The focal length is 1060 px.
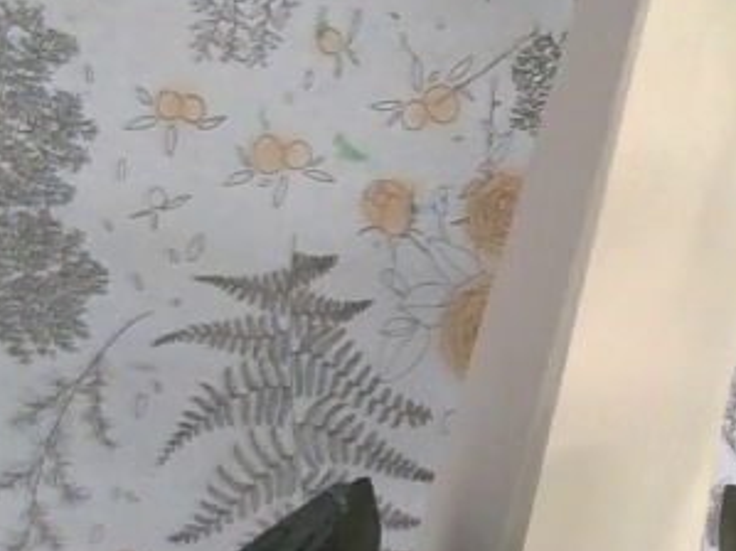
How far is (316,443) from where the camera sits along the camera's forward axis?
38.2 cm

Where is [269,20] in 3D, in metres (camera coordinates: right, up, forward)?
(-0.030, 0.084, 0.372)

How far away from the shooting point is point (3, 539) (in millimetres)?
403

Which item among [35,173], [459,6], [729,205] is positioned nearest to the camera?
[729,205]

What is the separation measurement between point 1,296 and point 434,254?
0.15 m

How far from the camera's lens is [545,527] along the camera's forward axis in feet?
0.61

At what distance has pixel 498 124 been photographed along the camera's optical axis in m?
0.36

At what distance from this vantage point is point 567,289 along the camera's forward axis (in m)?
0.17

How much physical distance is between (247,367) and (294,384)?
1.7cm

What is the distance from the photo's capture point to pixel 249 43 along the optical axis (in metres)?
0.37

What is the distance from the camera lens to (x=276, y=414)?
38.3cm

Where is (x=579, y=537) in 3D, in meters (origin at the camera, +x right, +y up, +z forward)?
(0.040, -0.049, 0.193)

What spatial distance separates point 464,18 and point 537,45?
2.6 centimetres

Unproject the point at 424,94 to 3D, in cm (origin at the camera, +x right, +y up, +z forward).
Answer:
(2.1, 6.0, 36.6)

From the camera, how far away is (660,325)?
0.19m

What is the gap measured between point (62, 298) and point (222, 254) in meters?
0.06

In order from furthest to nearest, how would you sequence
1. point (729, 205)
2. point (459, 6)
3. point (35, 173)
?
point (35, 173) > point (459, 6) > point (729, 205)

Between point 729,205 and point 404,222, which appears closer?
point 729,205

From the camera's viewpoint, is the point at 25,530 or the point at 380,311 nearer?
the point at 380,311

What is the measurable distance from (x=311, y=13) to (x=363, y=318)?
0.339 ft

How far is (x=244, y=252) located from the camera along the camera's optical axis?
1.247ft

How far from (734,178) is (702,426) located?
5.2 cm

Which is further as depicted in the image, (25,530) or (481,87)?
(25,530)
